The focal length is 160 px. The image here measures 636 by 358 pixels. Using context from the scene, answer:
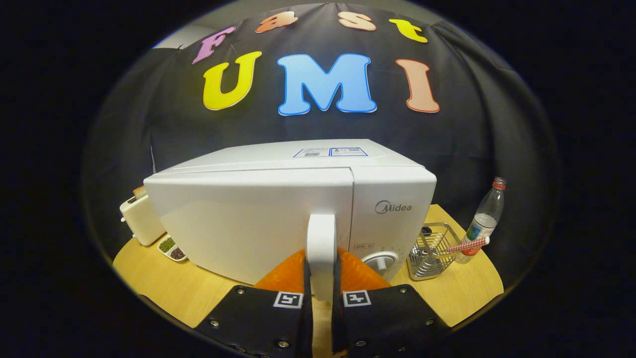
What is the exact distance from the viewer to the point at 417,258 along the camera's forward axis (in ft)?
0.735

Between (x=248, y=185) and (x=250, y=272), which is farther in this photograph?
(x=250, y=272)

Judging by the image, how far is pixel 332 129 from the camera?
0.530 m

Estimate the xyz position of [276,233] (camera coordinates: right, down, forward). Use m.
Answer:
(-0.041, 0.049, 0.134)

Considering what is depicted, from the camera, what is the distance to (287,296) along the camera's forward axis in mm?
65

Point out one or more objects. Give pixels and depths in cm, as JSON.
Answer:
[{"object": "microwave", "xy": [293, 214], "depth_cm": 12.3}]

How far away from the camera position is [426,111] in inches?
18.00

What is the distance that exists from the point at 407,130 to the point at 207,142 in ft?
2.597

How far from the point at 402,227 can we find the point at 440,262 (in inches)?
7.10

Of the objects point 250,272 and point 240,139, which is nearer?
point 250,272

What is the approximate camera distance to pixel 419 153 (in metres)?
0.512

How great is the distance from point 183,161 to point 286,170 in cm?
77.0

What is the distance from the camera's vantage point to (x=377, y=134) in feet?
1.716

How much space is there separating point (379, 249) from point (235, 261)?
17.5cm

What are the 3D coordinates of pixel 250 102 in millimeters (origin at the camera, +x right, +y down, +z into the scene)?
(-270, -356, 495)

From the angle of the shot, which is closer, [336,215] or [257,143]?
[336,215]

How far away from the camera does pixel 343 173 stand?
11.6 cm

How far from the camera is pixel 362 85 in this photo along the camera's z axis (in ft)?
1.506
